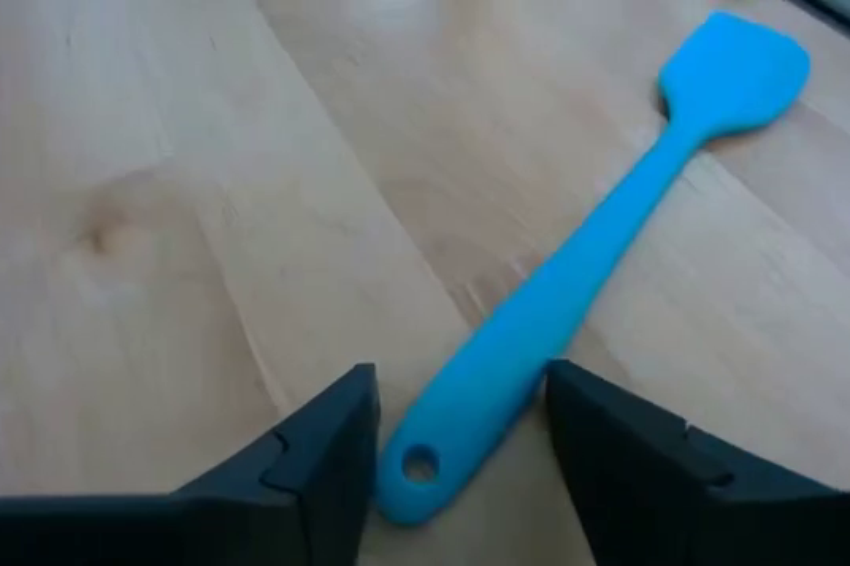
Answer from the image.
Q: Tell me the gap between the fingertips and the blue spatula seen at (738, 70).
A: Approx. 10.4 centimetres
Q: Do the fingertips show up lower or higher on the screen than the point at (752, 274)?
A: Lower
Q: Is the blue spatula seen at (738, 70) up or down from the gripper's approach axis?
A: Up
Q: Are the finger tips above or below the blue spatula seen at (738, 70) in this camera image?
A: Below
